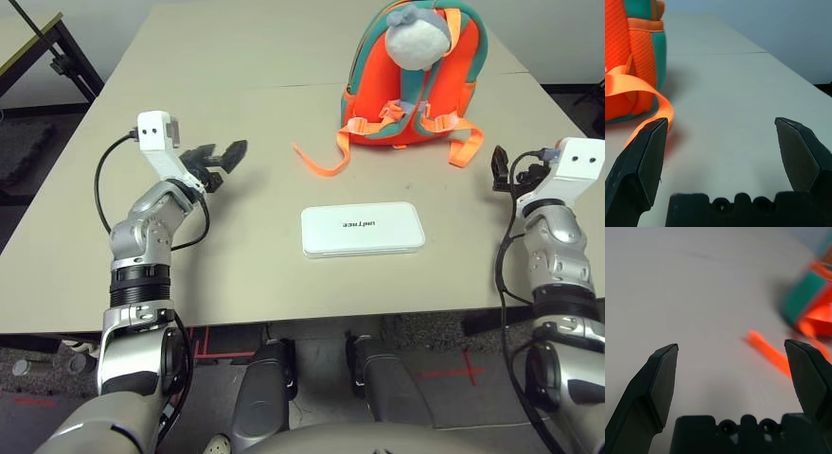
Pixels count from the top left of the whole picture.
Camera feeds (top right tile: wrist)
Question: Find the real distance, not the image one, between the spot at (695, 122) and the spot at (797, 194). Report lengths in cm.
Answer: About 20.6 cm.

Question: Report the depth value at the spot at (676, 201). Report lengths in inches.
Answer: About 2.4 in.

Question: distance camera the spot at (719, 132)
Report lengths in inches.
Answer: About 9.8 in.

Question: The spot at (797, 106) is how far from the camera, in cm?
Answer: About 32.6 cm.

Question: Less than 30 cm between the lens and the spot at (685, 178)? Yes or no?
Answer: Yes.

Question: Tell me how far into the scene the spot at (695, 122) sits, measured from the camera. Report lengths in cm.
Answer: About 26.0 cm.

